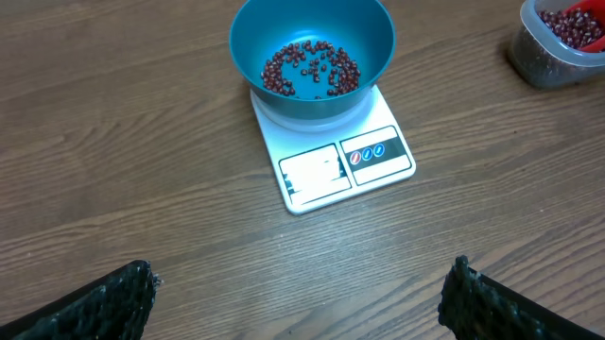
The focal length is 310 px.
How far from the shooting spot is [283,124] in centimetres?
34.6

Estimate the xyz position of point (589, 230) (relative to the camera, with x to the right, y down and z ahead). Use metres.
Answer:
(0.307, 0.065, 0.327)

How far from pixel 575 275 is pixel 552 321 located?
0.345m

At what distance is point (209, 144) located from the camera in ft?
1.235

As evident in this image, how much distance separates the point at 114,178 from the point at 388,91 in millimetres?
356

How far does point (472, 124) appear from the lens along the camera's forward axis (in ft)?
1.250

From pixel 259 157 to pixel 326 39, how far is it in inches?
6.66

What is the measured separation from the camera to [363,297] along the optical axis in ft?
0.998

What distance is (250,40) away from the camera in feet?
1.122

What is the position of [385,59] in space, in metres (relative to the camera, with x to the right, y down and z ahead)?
(0.082, -0.111, 0.308)

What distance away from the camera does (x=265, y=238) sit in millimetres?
329

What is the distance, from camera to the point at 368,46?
0.353 m

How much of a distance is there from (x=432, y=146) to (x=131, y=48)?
0.438 meters

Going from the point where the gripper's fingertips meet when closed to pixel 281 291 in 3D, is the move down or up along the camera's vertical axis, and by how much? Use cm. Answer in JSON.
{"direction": "down", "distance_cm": 8.8}

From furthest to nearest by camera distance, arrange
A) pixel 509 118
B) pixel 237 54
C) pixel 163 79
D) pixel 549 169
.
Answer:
pixel 163 79 > pixel 509 118 > pixel 549 169 > pixel 237 54

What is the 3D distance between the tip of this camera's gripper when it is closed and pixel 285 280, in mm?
231

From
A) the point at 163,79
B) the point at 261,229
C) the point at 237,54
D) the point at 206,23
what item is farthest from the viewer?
the point at 206,23

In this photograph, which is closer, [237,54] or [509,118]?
[237,54]

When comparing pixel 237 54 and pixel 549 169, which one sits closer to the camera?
pixel 237 54

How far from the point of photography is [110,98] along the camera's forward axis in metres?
0.407

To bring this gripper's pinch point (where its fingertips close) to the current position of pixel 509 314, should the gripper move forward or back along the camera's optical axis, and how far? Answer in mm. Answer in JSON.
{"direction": "back", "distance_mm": 26}

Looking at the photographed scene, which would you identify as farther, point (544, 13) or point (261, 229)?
point (544, 13)

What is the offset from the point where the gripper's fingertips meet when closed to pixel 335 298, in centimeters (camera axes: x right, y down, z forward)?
(3.2, 9.4, 20.9)

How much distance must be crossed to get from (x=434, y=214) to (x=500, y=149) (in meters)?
0.123

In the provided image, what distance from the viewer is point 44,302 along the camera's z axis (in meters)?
0.307

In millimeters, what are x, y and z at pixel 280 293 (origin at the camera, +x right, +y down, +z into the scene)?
(-23, 123, 307)

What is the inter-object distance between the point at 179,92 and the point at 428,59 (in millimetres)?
344
